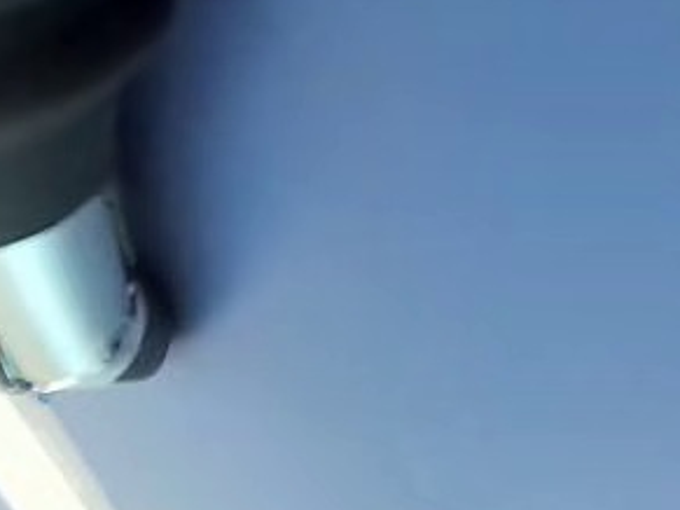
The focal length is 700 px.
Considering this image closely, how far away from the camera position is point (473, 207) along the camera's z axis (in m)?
0.081

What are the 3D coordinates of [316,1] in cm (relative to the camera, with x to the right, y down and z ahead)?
(-0.3, -2.7, 7.2)

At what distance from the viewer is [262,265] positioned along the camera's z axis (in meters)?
0.102

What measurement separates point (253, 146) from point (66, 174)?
2.3 cm

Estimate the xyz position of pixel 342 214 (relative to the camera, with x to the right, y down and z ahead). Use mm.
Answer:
(0, -5, 90)

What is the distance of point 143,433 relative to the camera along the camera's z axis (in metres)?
0.148

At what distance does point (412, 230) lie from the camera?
3.41 inches

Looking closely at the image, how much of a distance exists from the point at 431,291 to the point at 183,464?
81 mm

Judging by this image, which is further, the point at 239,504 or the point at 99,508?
the point at 99,508

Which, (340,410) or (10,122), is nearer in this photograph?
(10,122)

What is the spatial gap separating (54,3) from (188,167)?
3.7cm

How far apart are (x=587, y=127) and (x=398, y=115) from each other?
0.020 m

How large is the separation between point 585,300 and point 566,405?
0.019 meters

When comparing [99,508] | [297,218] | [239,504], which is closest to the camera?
[297,218]

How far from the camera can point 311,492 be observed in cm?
13.5

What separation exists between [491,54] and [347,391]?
0.202 ft

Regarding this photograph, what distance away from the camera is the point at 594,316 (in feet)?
0.275

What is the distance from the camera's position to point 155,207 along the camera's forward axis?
0.333ft

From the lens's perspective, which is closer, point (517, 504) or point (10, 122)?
point (10, 122)

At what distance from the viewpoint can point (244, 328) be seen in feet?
0.371

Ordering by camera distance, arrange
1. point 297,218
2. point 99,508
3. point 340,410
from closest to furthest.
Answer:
point 297,218
point 340,410
point 99,508

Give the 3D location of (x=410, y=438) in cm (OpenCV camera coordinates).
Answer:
(1.1, 2.8, 11.3)

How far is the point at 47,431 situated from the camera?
164 mm
